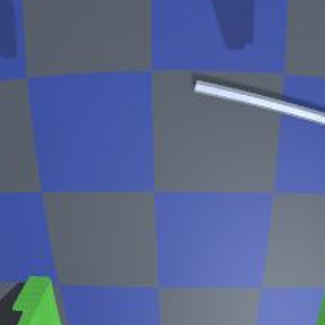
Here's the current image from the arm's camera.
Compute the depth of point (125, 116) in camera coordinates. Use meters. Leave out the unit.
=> 0.164
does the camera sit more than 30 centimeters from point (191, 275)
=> No
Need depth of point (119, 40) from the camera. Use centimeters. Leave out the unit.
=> 15.4
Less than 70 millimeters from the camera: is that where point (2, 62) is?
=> No
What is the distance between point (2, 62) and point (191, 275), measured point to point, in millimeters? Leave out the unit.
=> 133
